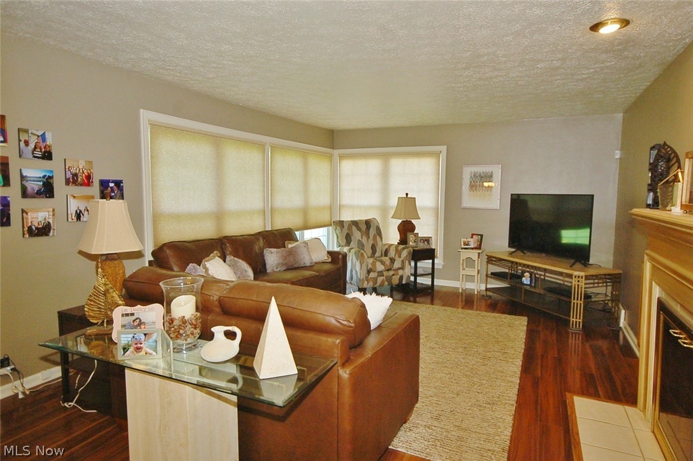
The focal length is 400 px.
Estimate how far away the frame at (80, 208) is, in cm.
317.0
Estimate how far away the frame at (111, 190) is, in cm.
339.2
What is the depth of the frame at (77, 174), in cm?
314.2
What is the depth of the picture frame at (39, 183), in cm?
288.4
